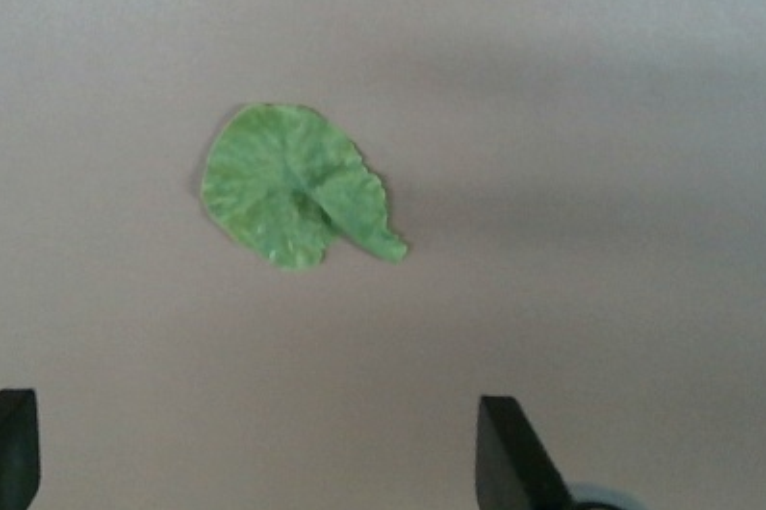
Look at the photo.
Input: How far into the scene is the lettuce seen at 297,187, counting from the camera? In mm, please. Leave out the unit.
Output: 508
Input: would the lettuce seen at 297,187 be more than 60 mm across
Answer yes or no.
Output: Yes.
